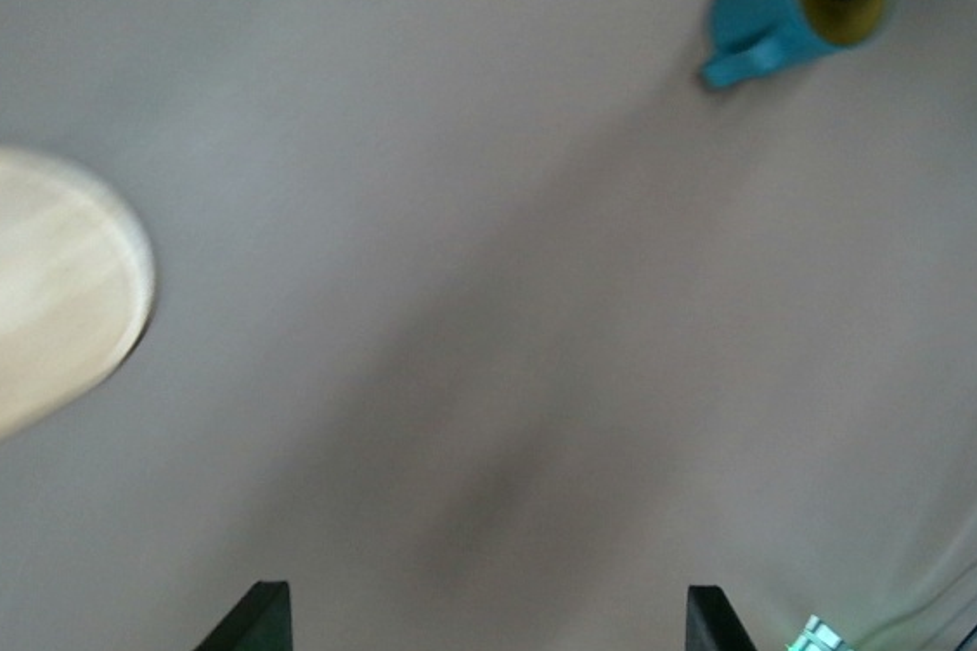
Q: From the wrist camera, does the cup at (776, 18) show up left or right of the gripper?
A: right
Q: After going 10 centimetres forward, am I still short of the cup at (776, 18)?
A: yes
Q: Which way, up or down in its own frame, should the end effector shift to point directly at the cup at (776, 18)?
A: up
